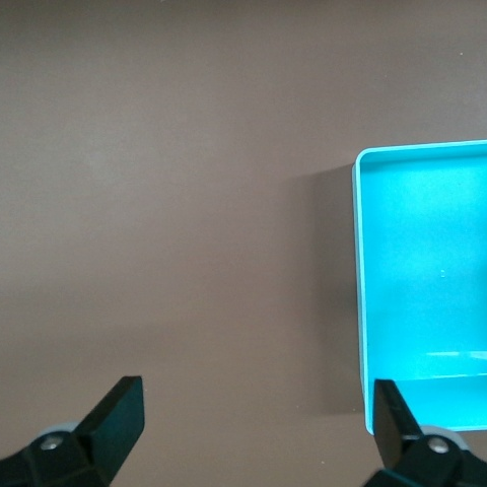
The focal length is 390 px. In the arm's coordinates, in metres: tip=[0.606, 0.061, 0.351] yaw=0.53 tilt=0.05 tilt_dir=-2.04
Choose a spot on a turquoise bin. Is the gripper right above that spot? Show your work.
Turquoise bin: at (475, 230)
Spot straight below the gripper: (288, 252)
Offset right in the picture ~ 0.238 m
Offset up in the picture ~ 0.027 m
Picture right, in the arm's axes = (cos(yaw), sin(yaw)) = (cos(0.53), sin(0.53)) = (0.863, 0.506)
Picture up, in the arm's axes = (-sin(yaw), cos(yaw)) = (-0.506, 0.863)
Move = offset right * picture right + offset up * picture up = 0.238 * (0.863, 0.506) + 0.027 * (-0.506, 0.863) = (0.192, 0.144) m
Target = tip + move = (0.606, 0.061) + (0.192, 0.144) = (0.798, 0.205) m
Distance to move = sqrt(0.192**2 + 0.144**2) = 0.240 m
Lined up (within 0.02 m)? 0.240 >= 0.02, so no
